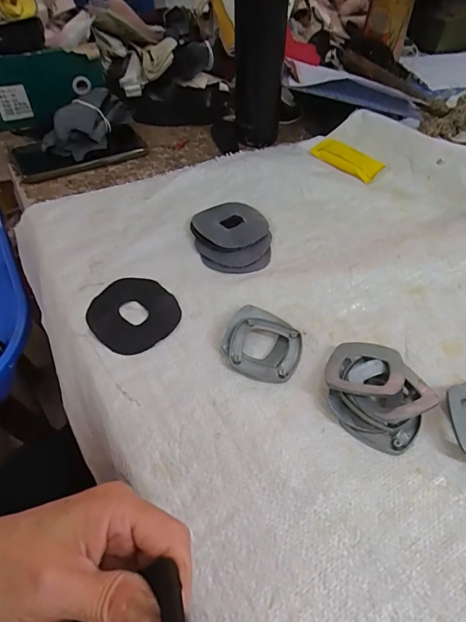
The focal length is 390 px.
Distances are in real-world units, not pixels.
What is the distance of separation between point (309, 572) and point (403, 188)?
0.465 meters

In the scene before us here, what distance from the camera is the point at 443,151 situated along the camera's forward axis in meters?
0.509

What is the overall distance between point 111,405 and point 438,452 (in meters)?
0.259

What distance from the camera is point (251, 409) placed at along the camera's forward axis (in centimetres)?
32.1

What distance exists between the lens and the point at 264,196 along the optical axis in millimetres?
508

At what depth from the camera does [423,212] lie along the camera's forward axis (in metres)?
0.484

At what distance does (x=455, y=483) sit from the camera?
288mm

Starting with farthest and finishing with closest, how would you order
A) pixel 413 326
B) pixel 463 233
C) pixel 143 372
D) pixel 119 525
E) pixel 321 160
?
pixel 321 160, pixel 463 233, pixel 413 326, pixel 143 372, pixel 119 525

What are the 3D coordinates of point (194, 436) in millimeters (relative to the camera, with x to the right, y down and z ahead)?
(-29, 96, 306)

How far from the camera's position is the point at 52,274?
40.9cm

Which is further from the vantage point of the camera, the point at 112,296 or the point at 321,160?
the point at 321,160

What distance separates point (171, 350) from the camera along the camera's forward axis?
13.80 inches

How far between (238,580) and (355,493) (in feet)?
0.321

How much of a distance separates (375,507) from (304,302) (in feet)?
0.614

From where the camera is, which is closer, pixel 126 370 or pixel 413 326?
pixel 126 370

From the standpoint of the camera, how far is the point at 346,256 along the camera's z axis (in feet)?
1.401

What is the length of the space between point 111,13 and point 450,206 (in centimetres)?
62.1

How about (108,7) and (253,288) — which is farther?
(108,7)

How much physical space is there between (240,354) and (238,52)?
0.429 metres

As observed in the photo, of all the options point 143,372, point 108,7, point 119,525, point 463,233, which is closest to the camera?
point 119,525

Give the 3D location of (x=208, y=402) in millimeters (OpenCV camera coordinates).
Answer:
(-19, 74, 322)

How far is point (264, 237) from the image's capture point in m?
0.444

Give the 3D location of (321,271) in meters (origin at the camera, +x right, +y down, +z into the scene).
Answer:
(0.095, -0.042, 0.411)
